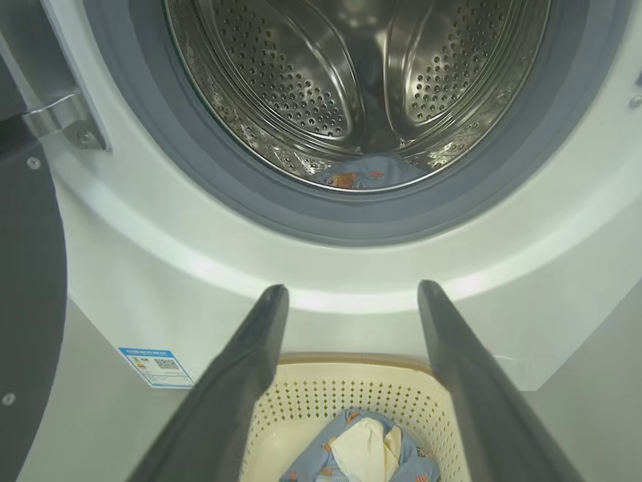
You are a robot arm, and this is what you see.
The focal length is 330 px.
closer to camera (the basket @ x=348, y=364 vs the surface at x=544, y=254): surface at x=544, y=254
